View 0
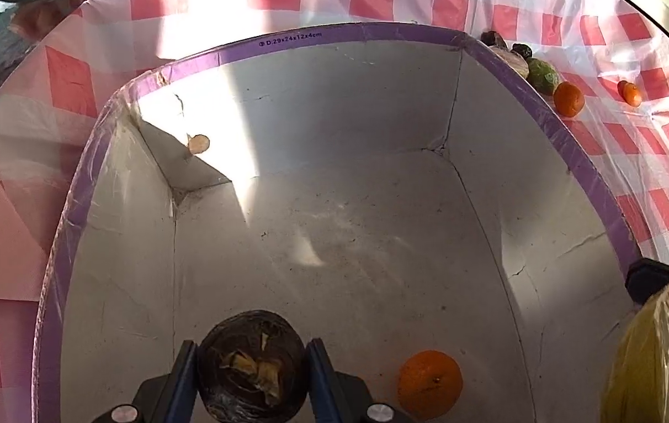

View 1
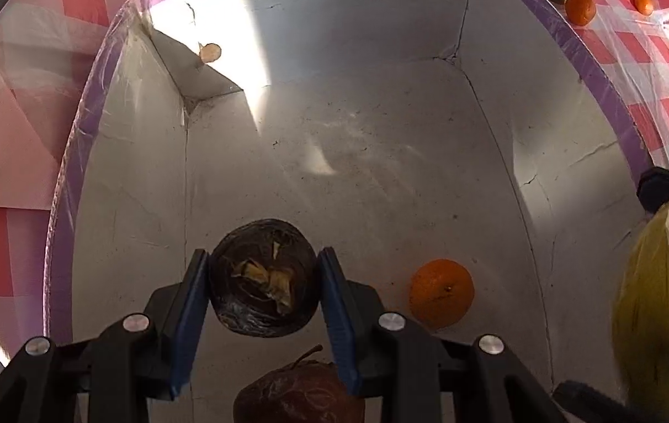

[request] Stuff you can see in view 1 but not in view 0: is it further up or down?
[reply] down
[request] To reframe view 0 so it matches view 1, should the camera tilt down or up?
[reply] down
